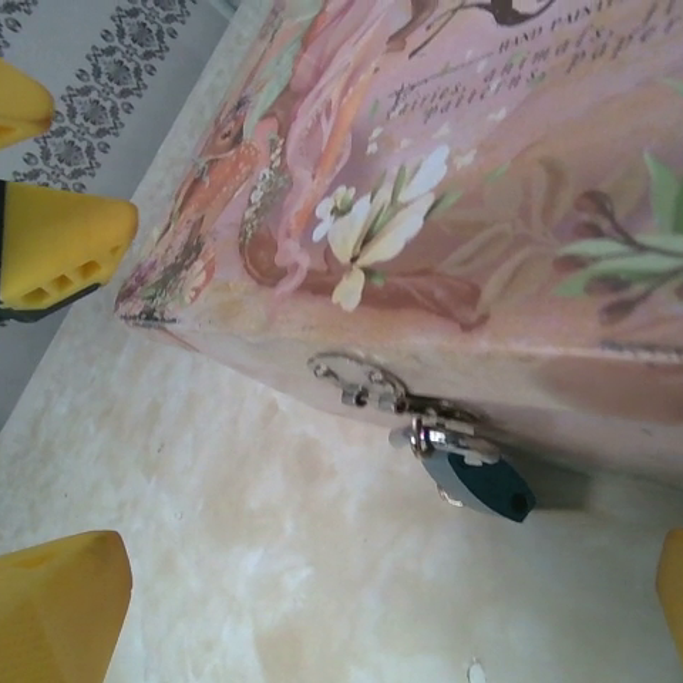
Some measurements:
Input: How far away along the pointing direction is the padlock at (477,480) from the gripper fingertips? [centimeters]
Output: 3.2 cm.
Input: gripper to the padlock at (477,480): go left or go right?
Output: Right.
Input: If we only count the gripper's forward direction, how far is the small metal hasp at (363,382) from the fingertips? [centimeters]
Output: 3.0 cm.
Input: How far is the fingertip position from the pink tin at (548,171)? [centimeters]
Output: 6.5 cm.
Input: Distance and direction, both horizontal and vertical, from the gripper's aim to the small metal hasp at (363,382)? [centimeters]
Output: Left by 0.6 cm, up by 1.7 cm.
